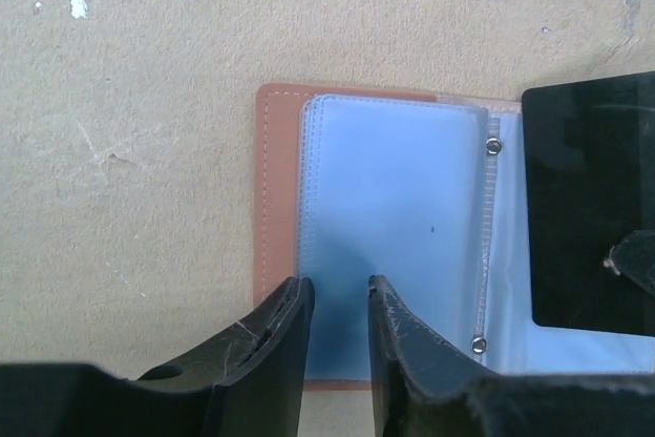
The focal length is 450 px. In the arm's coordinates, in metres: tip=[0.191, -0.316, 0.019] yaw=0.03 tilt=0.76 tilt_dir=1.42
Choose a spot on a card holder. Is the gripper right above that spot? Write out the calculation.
Card holder: pixel (277, 196)
Going straight down, the gripper lands at: (335, 281)
Offset right in the picture ≈ -0.019 m
Offset up in the picture ≈ 0.030 m
Picture right, in the arm's axes = (cos(yaw), sin(yaw)) = (cos(0.03), sin(0.03)) = (1.000, 0.030)
Picture up, in the arm's axes = (-sin(yaw), cos(yaw)) = (-0.030, 1.000)
Move = offset right × picture right + offset up × picture up = -0.019 × (1.000, 0.030) + 0.030 × (-0.030, 1.000) = (-0.020, 0.029) m
New position = tip + move = (0.191, -0.316) + (-0.020, 0.029) = (0.171, -0.287) m
Length of the move = √((-0.020)² + 0.029²) = 0.035 m
Lined up (within 0.02 m)? 0.035 ≥ 0.02, so no
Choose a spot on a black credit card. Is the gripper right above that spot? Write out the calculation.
Black credit card: pixel (613, 174)
Going straight down, the gripper lands at: (335, 281)
Offset right in the picture ≈ 0.088 m
Offset up in the picture ≈ 0.036 m
Picture right, in the arm's axes = (cos(yaw), sin(yaw)) = (cos(0.03), sin(0.03)) = (1.000, 0.030)
Picture up, in the arm's axes = (-sin(yaw), cos(yaw)) = (-0.030, 1.000)
Move = offset right × picture right + offset up × picture up = 0.088 × (1.000, 0.030) + 0.036 × (-0.030, 1.000) = (0.087, 0.039) m
New position = tip + move = (0.191, -0.316) + (0.087, 0.039) = (0.278, -0.277) m
Length of the move = √(0.087² + 0.039²) = 0.095 m
Lined up (within 0.02 m)? 0.095 ≥ 0.02, so no
